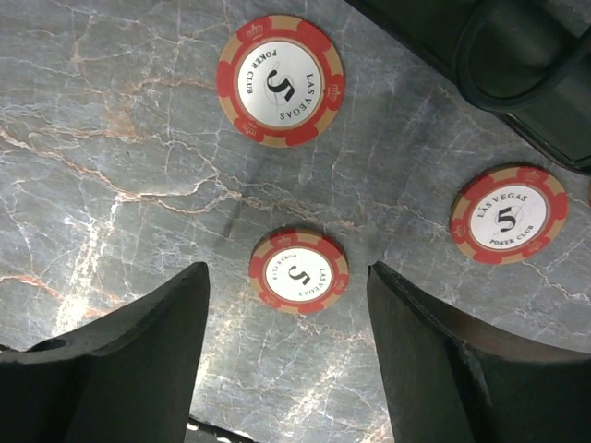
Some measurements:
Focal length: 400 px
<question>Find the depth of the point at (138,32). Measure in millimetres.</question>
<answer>The point at (138,32) sits about 121 mm away.</answer>
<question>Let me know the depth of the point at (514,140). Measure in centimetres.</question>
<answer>That's 13.2 cm.</answer>
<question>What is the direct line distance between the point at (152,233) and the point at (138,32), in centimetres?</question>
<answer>The distance is about 7.2 cm.</answer>
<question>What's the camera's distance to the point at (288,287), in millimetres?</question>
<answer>Roughly 163 mm.</answer>
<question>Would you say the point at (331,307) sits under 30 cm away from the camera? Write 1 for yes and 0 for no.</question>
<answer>1</answer>
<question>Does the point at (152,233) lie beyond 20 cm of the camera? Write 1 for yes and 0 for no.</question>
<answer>0</answer>
